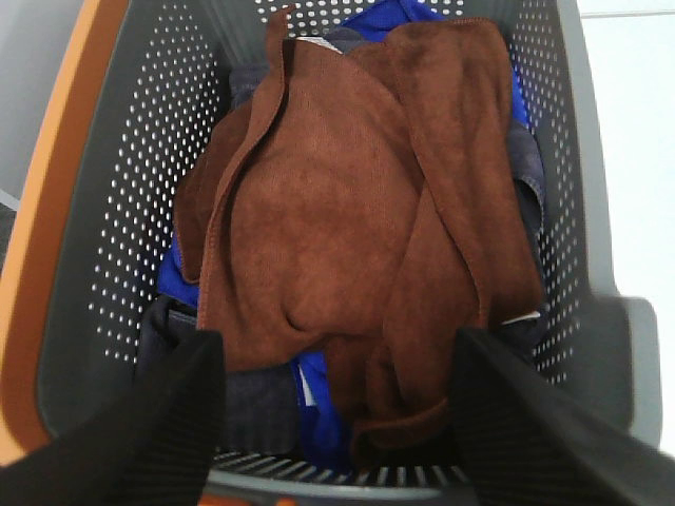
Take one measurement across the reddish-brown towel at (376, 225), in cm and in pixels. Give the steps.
Physical size ≈ 21.1 cm
Edges: (180, 253), (518, 205)
Size in pixels = sqrt((518 - 180)^2 + (253 - 205)^2) = 341 px
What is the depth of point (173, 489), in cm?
8.7
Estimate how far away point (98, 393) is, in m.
0.271
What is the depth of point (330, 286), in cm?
27.7
